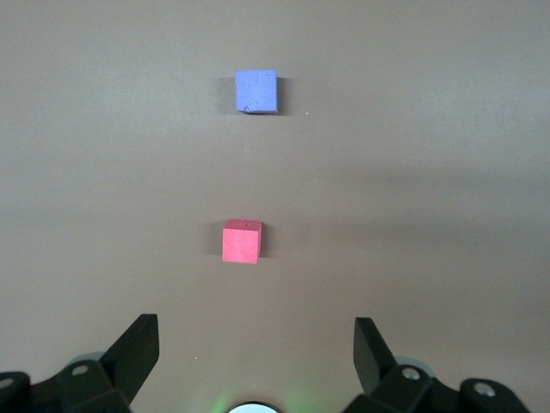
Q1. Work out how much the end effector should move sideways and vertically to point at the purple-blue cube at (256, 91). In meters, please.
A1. left 0.023 / up 0.212

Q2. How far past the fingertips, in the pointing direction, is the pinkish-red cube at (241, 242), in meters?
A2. 0.396

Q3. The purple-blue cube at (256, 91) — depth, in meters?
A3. 0.507

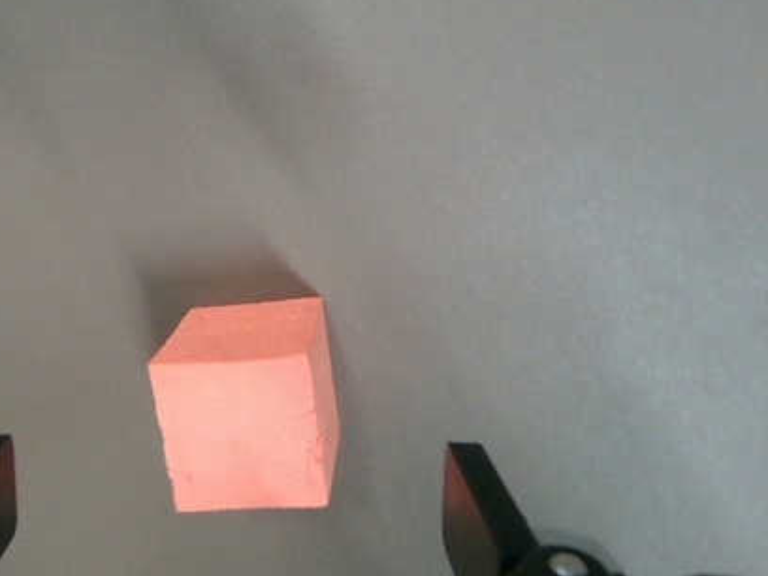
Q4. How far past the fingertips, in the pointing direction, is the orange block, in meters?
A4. 0.096

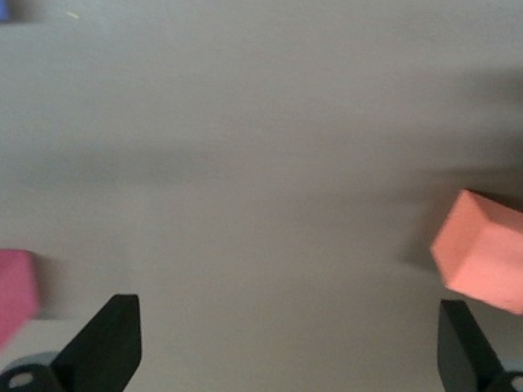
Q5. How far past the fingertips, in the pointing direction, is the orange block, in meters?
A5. 0.192

